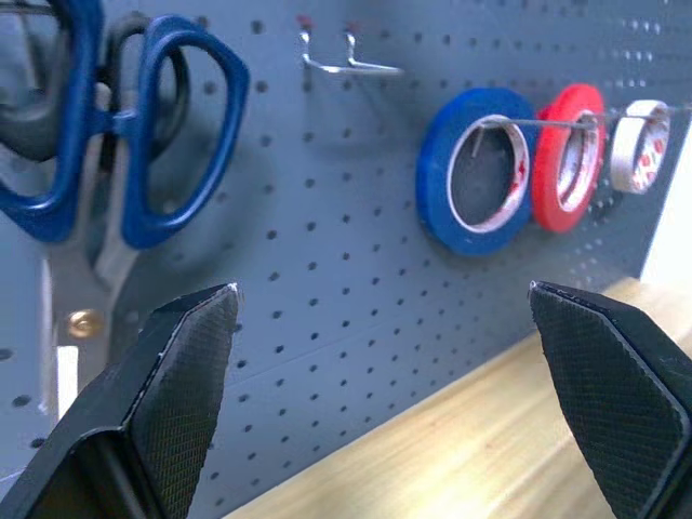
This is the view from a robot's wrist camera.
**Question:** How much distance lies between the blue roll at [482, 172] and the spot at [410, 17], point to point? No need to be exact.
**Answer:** Straight line: 12 centimeters.

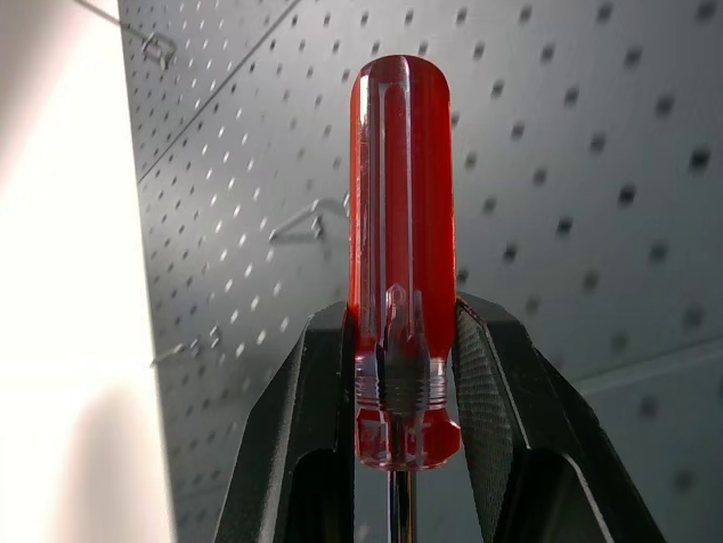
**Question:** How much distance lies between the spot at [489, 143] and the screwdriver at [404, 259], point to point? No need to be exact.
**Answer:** Straight line: 12 centimeters.

